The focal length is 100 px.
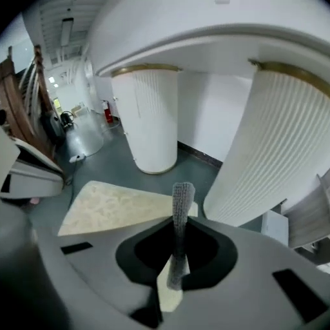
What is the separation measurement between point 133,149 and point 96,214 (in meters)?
0.569

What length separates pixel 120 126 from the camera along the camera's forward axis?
167.2cm

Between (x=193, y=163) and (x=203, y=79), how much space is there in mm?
714

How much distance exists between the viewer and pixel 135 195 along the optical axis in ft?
0.757

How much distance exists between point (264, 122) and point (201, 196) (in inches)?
24.47

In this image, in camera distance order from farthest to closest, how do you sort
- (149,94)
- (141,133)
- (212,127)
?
(212,127) > (141,133) > (149,94)

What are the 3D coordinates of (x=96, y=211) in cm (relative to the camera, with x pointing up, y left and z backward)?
(-10.9, 16.6, -20.0)

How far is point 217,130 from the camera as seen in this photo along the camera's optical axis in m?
0.664

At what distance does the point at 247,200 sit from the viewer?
24.7 centimetres

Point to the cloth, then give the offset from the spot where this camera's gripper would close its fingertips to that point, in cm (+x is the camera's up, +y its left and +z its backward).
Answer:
[180,219], offset (0.3, -0.6, 2.3)

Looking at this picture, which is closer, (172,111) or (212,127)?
(172,111)

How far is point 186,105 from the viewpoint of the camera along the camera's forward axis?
2.394 ft

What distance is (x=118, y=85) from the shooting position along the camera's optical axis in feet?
1.285

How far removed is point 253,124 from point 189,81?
0.675 m

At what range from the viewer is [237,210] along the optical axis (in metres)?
0.302

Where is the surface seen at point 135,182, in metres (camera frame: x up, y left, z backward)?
(-0.147, 0.247, -0.802)

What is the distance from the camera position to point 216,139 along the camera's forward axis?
70.8cm

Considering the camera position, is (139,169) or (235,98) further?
(139,169)
